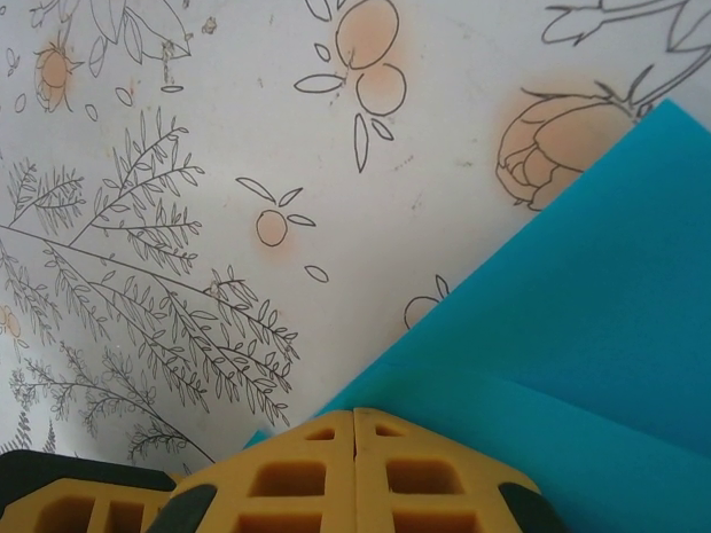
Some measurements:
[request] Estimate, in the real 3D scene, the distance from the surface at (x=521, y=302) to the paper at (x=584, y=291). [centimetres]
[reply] I'd say 0.9 cm.
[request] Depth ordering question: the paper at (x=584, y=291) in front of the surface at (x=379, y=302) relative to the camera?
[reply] Yes.
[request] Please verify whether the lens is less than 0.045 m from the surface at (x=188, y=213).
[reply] No.
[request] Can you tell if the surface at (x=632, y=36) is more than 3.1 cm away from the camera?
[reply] Yes.
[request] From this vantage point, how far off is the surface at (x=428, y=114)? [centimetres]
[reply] Roughly 7.5 cm from the viewpoint.
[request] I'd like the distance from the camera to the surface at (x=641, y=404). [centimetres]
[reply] About 6.2 cm from the camera.
